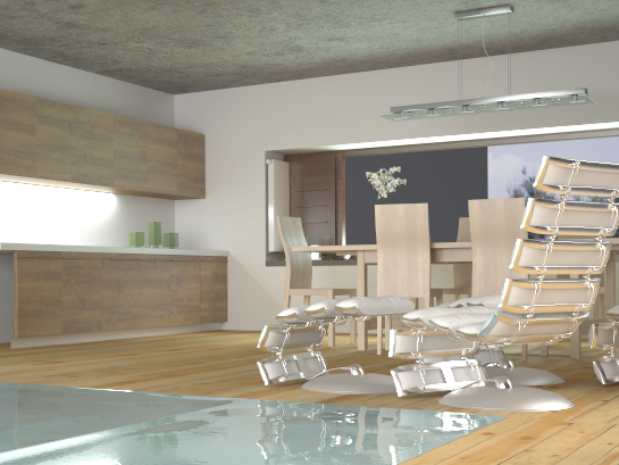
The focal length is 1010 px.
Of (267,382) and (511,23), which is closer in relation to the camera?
(267,382)

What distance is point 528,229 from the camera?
152 inches

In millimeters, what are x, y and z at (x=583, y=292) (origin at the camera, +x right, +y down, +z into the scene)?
(1093, 245, 4168)

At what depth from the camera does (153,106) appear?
33.5 ft

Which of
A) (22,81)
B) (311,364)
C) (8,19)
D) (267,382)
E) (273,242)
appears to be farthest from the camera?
(273,242)

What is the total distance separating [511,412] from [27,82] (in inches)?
232

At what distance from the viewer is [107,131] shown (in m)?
8.89

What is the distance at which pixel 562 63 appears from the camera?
881 centimetres

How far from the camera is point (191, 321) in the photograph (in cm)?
956

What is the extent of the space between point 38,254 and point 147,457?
5026 millimetres

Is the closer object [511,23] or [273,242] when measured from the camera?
[511,23]

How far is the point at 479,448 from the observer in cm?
313

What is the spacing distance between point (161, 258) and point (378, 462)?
648cm

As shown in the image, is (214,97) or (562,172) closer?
(562,172)

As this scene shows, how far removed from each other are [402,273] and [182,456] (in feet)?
13.5

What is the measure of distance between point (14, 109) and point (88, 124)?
92cm

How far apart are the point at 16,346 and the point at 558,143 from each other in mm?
5026

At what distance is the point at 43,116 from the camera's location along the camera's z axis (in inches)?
320

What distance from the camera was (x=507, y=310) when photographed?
3.94 m

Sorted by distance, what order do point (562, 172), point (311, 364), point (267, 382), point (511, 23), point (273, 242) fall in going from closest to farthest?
point (562, 172)
point (267, 382)
point (311, 364)
point (511, 23)
point (273, 242)

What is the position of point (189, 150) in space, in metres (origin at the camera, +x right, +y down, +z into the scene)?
(-1.21, -0.82, 10.08)

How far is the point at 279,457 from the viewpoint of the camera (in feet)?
9.61

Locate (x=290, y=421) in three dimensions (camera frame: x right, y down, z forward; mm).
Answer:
(-71, 692, 3679)
